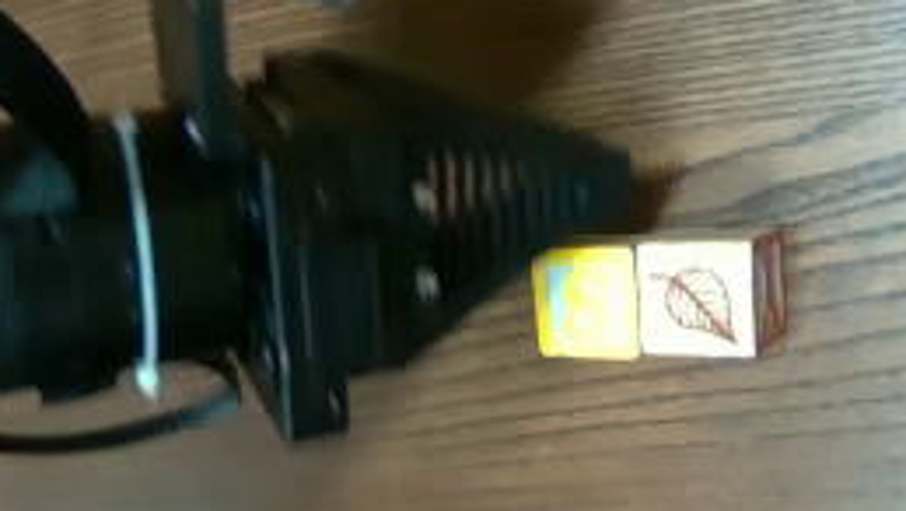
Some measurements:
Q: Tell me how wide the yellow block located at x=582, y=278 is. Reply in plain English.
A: Somewhere near 2.7 cm.
